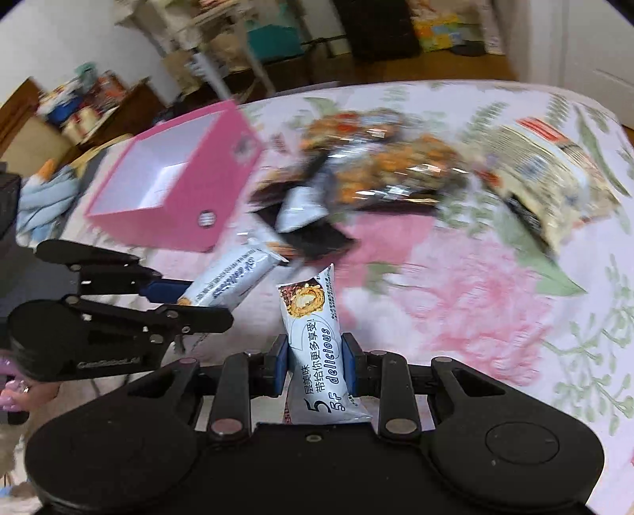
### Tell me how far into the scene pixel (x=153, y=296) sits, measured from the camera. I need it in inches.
Roughly 7.7 in.

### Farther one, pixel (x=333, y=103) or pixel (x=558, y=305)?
Pixel (x=333, y=103).

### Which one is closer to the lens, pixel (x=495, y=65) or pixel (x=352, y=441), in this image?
Pixel (x=352, y=441).

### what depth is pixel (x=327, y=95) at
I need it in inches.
Roughly 18.4 in.

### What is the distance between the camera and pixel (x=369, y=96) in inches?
Roughly 16.6 in.

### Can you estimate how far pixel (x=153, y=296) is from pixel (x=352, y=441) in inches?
Roughly 7.5 in.

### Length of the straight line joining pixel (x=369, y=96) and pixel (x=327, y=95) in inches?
Roughly 3.4 in.

